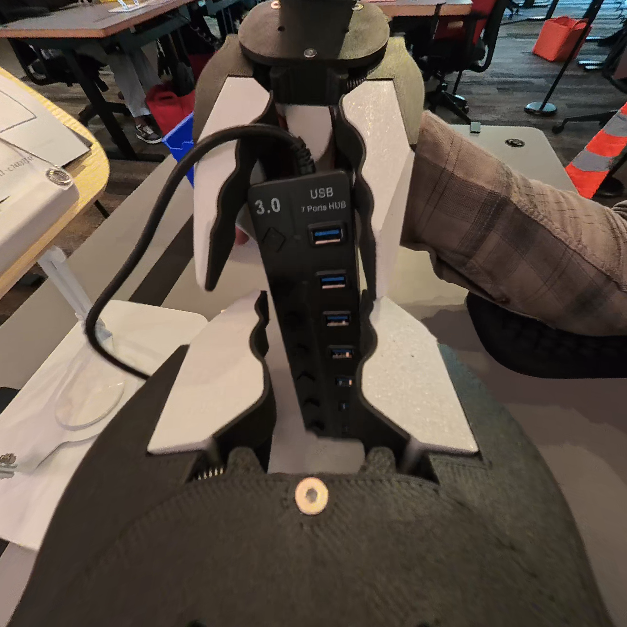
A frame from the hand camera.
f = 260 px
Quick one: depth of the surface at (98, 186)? It's about 8.1 in away.
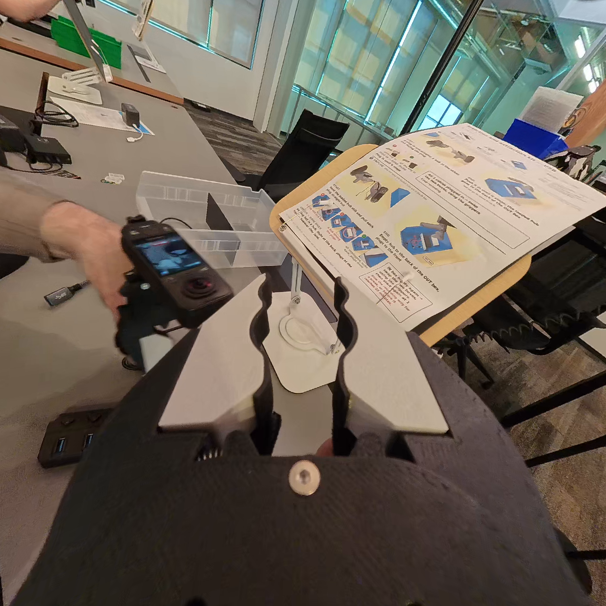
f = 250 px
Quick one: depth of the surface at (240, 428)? It's about 2.7 in away.
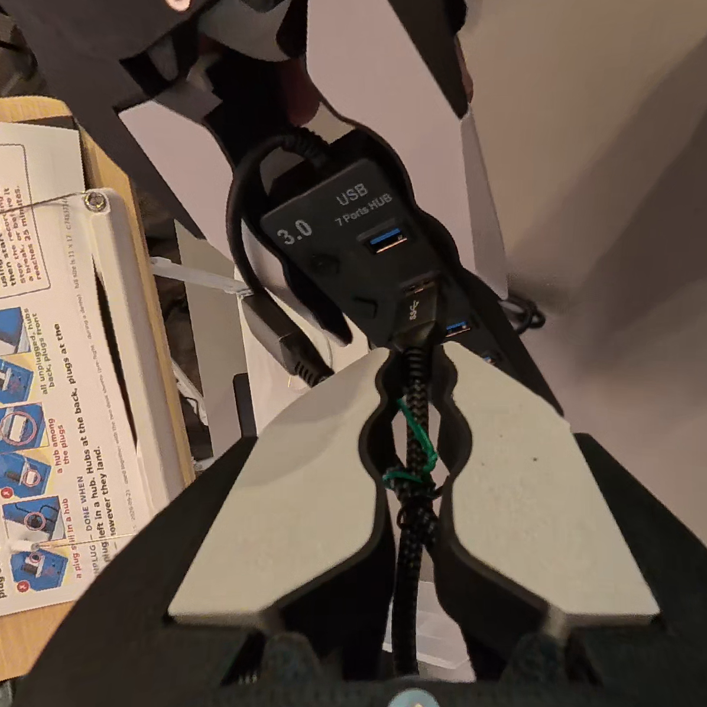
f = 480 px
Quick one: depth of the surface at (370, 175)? It's about 5.3 in away.
